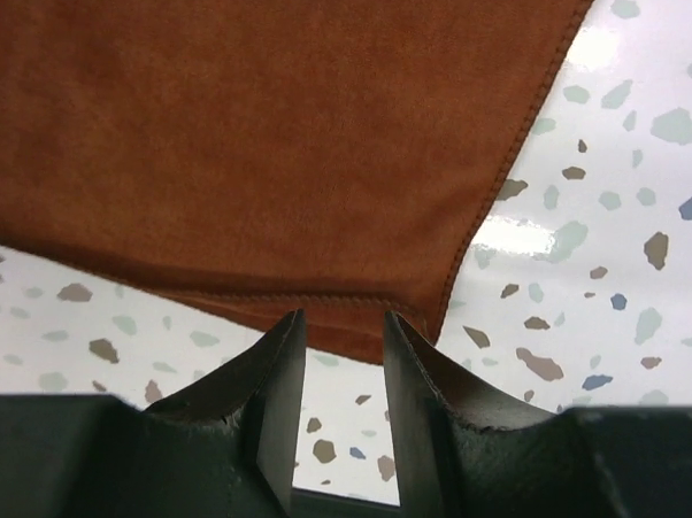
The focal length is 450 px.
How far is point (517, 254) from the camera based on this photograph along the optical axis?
0.226 meters

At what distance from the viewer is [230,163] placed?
0.700 feet

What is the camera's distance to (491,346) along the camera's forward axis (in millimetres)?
245

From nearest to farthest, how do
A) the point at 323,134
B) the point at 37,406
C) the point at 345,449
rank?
1. the point at 37,406
2. the point at 323,134
3. the point at 345,449

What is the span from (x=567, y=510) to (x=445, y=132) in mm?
186

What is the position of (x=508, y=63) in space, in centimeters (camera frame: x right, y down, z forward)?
(6.7, -8.1, 18.7)

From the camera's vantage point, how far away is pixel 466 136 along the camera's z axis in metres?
0.201

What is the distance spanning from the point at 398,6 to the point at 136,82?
0.120 metres

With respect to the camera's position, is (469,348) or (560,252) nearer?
(560,252)

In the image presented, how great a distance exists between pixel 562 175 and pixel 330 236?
0.371 ft

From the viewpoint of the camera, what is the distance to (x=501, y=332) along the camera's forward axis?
0.242 metres

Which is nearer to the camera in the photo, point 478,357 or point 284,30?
point 284,30

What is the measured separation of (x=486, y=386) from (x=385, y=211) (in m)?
0.140

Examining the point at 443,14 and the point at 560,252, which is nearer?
the point at 443,14

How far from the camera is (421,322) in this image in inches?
9.36

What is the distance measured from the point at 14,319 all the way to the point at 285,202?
0.613 feet

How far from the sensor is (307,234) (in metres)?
0.223

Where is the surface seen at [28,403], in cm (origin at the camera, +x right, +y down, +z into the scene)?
(-2.4, 1.1, 3.4)

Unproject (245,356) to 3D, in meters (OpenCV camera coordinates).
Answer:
(-0.023, 0.022, 0.102)

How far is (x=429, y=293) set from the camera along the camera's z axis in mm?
234

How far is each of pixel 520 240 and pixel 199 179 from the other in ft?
0.523

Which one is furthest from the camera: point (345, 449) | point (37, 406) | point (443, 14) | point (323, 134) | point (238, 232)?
point (345, 449)

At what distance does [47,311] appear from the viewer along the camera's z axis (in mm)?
262
